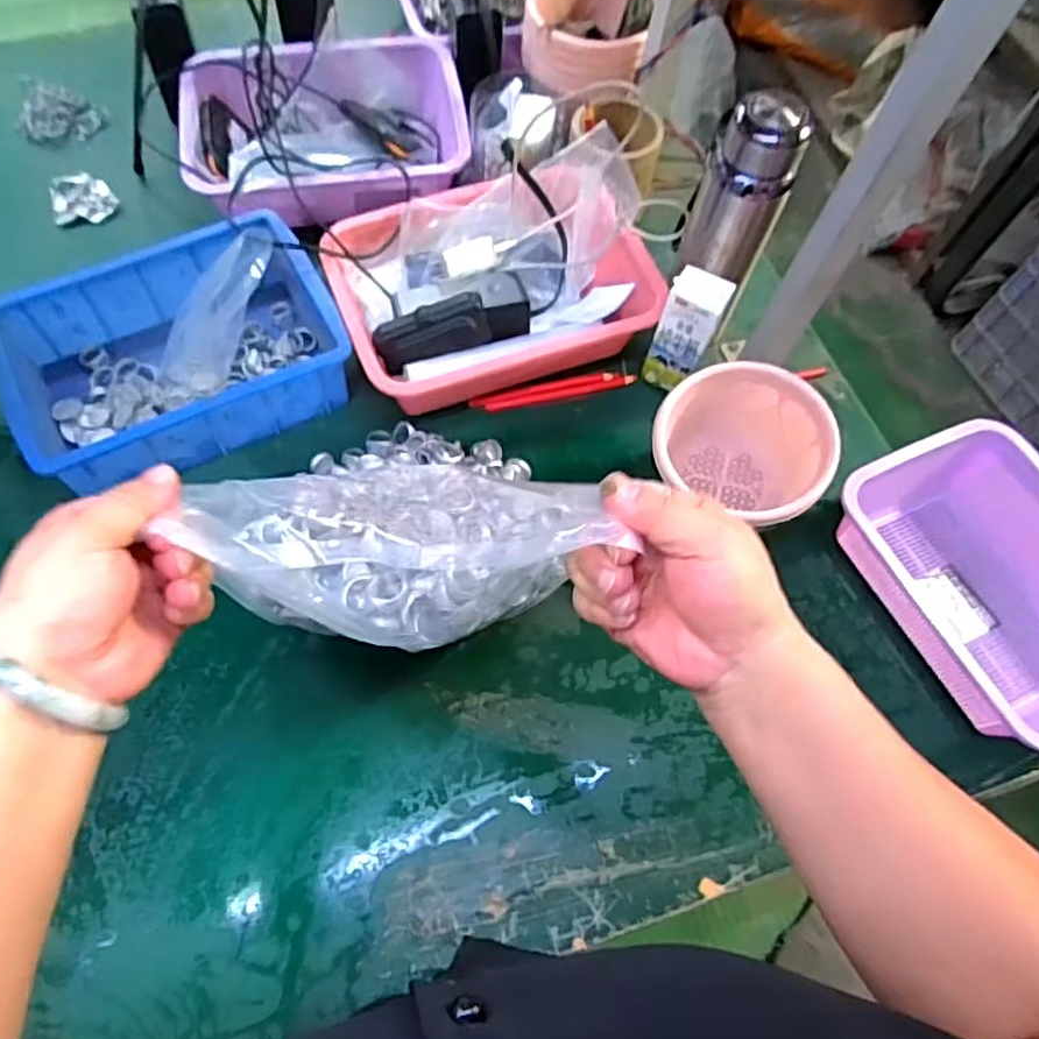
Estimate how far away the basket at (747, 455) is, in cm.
63.2
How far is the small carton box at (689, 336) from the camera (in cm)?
67.2
